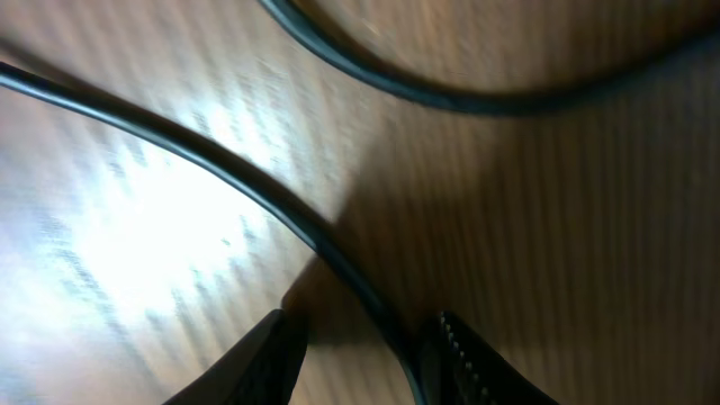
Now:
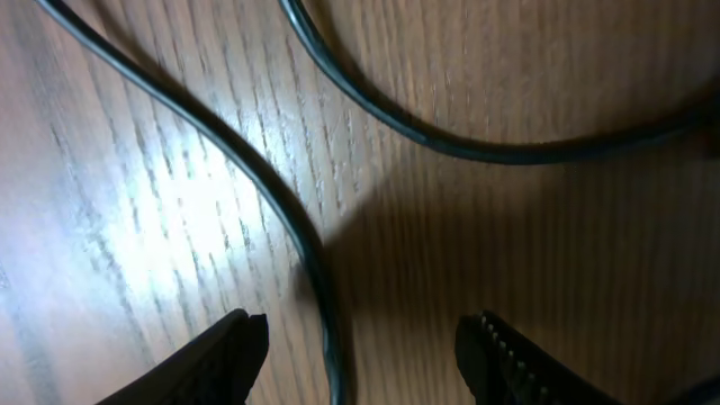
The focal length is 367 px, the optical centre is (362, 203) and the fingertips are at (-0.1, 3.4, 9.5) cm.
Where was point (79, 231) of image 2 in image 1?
[40, 250]
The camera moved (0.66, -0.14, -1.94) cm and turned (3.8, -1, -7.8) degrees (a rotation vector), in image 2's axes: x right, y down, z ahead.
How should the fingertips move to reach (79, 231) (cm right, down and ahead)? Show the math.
Same point in image 1: (40, 250)
Lens distortion: small
Corrected for the turn = (40, 250) rotated by (-3.8, 1, 7.8) degrees = (44, 230)
Disparity in x = 44 - 79 = -35 px
Pixels from centre = 44 - 362 = -318 px
Depth = (focal length · move right - pixels from centre · move ahead) / disparity = (367 · 0.66 - (-318) · (-1.94)) / (-35) = (242.22 - 616.92) / (-35) = -374.7 / (-35) = 10.7 cm
Right of the camera = (x - centre x) · depth / focal length = (79 - 362) · 10.7 / 367 = -8.3 cm
Down from the camera = (y - centre y) · depth / focal length = (231 - 203) · 10.7 / 367 = 0.8 cm
From the fingertips = (right, down, depth) - fingertips = (-8.3, 0.8, 10.7) - (-0.1, 3.4, 9.5) = (-8.2, -2.6, 1.2) cm
Between the fingers? no
